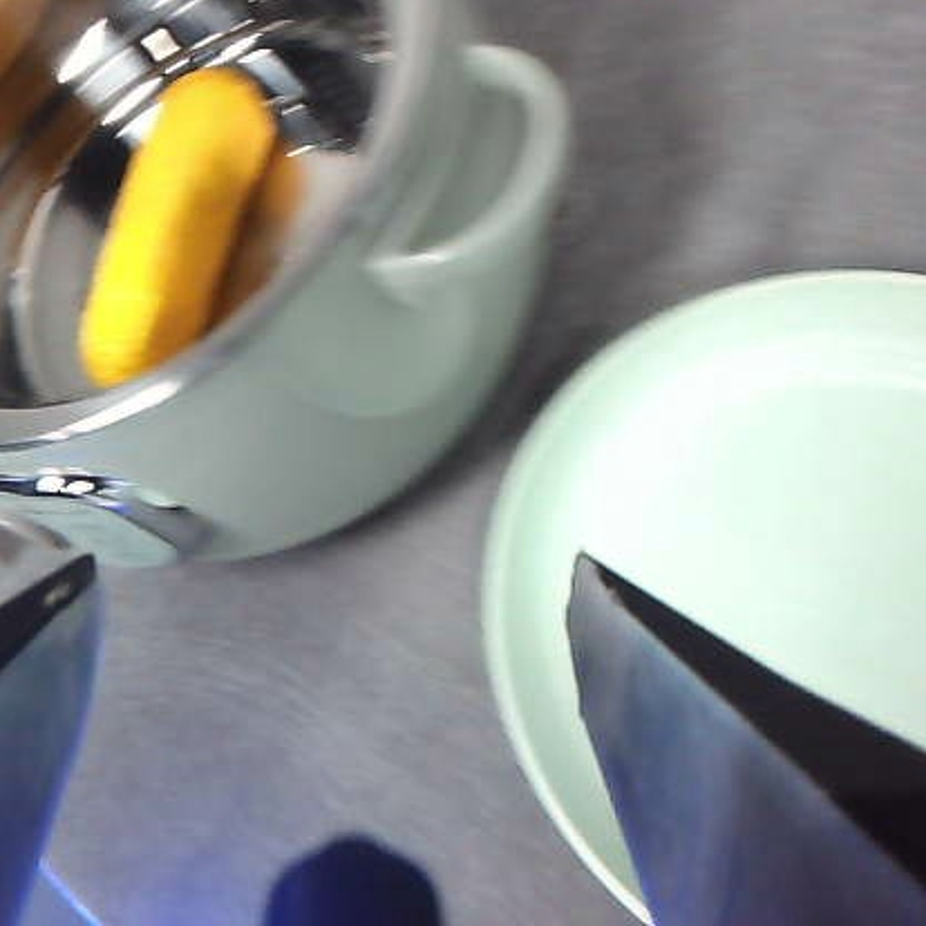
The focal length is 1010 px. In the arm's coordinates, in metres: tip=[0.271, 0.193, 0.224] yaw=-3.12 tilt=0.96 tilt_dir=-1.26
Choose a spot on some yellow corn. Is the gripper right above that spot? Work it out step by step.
Yellow corn: at (175, 220)
Where the gripper would land: (572, 795)
Error right in the picture ≈ -0.107 m
Error up in the picture ≈ 0.181 m
Picture right, in the arm's axes = (cos(yaw), sin(yaw)) = (cos(-3.12), sin(-3.12)) = (-1.000, -0.022)
Picture up, in the arm's axes = (-sin(yaw), cos(yaw)) = (0.022, -1.000)
Move = error right × picture right + error up × picture up = -0.107 × (-1.000, -0.022) + 0.181 × (0.022, -1.000) = (0.111, -0.179) m
Target = tip + move = (0.271, 0.193) + (0.111, -0.179) = (0.382, 0.014) m
Distance to move = √(0.111² + (-0.179)²) = 0.211 m
Lined up (within 0.02 m)? 0.211 ≥ 0.02, so no
